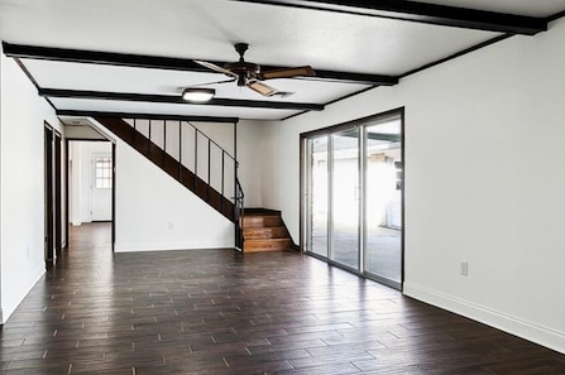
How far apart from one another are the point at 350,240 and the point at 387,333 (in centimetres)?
327

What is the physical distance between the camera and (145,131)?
29.9 feet

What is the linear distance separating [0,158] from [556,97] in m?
4.60

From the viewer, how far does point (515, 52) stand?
4093 mm

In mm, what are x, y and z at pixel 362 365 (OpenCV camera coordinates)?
(546, 1238, 3320)

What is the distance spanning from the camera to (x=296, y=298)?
5.16 metres

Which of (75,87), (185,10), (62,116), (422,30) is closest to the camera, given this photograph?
(185,10)

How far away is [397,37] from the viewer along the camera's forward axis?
4.20m

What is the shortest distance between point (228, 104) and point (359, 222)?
2611mm

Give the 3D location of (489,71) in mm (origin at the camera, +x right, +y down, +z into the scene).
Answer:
(1866, -1057, 4352)

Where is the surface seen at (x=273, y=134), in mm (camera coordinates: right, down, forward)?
(-198, -1105, 9647)

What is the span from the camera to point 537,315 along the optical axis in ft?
12.8

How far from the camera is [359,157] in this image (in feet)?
21.6

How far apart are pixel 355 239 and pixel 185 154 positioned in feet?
14.3

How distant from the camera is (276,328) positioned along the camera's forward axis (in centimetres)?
408

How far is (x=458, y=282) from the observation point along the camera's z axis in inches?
187

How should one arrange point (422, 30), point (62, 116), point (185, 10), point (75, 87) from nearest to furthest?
point (185, 10) → point (422, 30) → point (75, 87) → point (62, 116)

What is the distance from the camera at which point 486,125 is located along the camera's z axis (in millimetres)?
4401

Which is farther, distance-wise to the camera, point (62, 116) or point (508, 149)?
point (62, 116)

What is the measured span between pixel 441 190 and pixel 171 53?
122 inches

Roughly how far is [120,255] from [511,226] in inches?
239

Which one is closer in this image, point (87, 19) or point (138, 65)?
point (87, 19)

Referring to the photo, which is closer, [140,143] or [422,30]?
[422,30]
